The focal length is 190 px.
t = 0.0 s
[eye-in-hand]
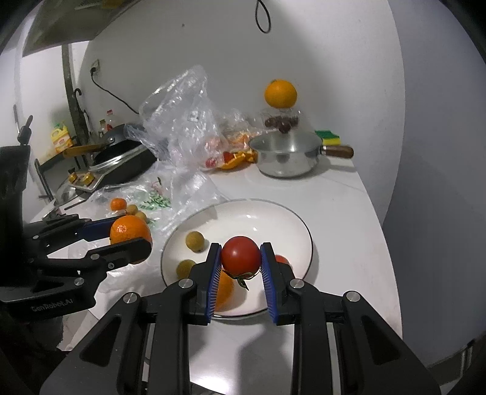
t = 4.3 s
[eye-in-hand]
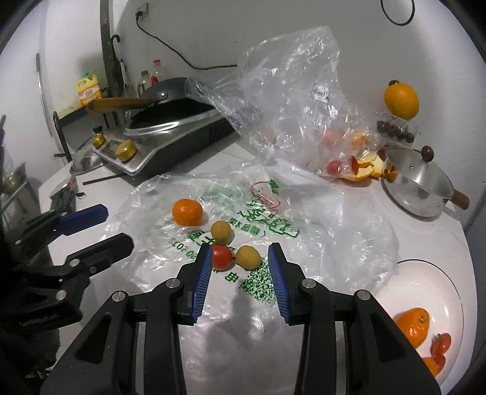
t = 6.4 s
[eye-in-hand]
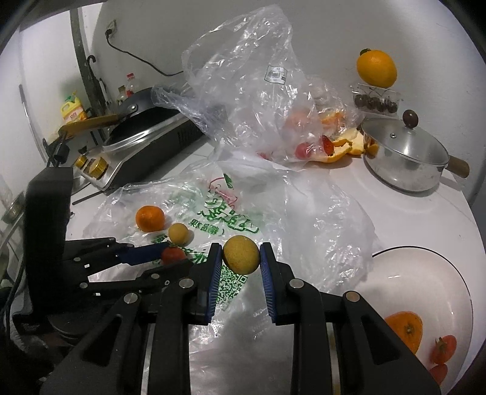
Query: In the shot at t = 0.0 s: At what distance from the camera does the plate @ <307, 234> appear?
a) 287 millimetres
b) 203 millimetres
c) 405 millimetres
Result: b) 203 millimetres
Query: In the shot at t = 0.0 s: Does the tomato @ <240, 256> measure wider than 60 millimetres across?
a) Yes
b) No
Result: b) No
